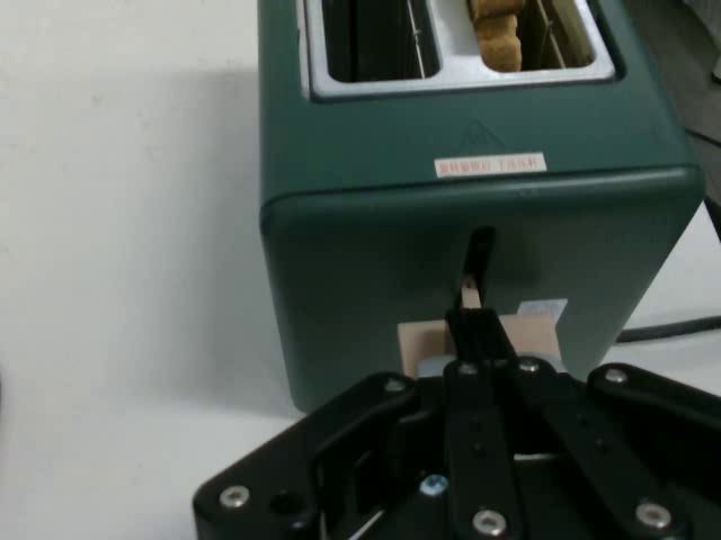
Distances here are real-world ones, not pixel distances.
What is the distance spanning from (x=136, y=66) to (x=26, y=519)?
0.283 m

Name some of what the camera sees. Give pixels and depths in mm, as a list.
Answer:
- lever (535,333): 197 mm
- bread (499,30): 218 mm
- toaster (372,236): 190 mm

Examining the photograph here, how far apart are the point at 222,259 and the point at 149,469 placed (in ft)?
0.375

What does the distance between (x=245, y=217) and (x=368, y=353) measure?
158 mm

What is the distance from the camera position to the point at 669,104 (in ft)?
0.668

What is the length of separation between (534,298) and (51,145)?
31.3 cm

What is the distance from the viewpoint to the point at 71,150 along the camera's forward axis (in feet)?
1.336

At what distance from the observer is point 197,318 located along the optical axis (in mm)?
347

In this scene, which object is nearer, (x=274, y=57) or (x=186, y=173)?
(x=274, y=57)

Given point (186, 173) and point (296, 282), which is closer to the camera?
point (296, 282)

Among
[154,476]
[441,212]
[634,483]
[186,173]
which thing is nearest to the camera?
[634,483]

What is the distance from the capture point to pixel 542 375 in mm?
146

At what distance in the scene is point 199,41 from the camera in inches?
18.14

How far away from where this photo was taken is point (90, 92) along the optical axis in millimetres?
433

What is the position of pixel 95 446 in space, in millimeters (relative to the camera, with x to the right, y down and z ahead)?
(-120, 80, 311)

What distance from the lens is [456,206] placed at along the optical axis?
0.185 metres

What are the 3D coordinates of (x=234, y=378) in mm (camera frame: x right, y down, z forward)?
(-61, 53, 329)

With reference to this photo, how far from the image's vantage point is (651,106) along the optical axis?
0.201m
